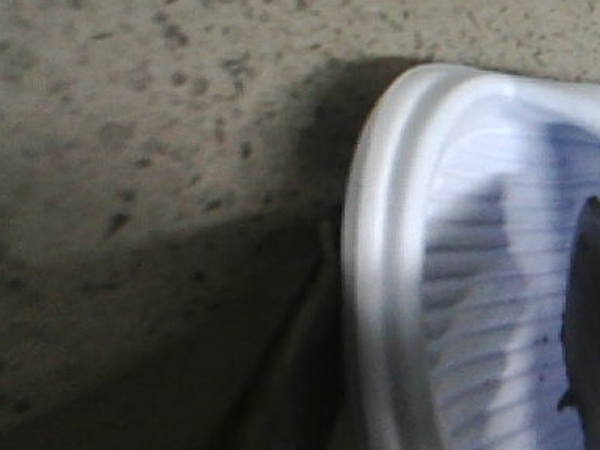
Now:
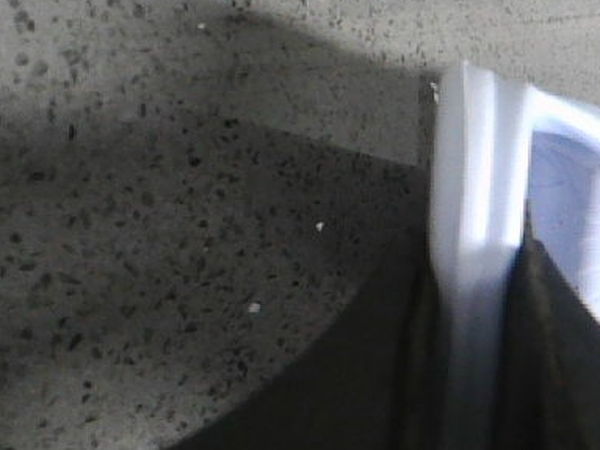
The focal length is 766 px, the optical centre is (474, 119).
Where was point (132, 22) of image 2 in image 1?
[293, 15]
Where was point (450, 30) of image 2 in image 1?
out of view
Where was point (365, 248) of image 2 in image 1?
hidden
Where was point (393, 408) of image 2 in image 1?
on the gripper
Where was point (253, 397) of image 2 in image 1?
on the gripper
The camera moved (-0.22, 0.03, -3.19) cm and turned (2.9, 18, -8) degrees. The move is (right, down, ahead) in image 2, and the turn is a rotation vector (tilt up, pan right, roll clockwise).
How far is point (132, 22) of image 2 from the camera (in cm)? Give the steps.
Match in image 1: (293, 15)
Lens distortion: small
With the camera's turn undone = (293, 15) rotated by (-2.9, -18, 8) degrees = (28, -2)
Shift in x = 28 - 132 = -104 px
Pixels from centre = 28 - 474 = -446 px
Depth = (focal length * move right - pixels from centre * move ahead) / shift = (766 * (-0.22) - (-446) * (-3.19)) / (-104) = (-168.52 - 1422.74) / (-104) = -1591.26 / (-104) = 15.3 cm
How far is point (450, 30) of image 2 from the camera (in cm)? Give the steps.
Match in image 1: out of view, so can't triangulate
Estimated depth: about 26.2 cm
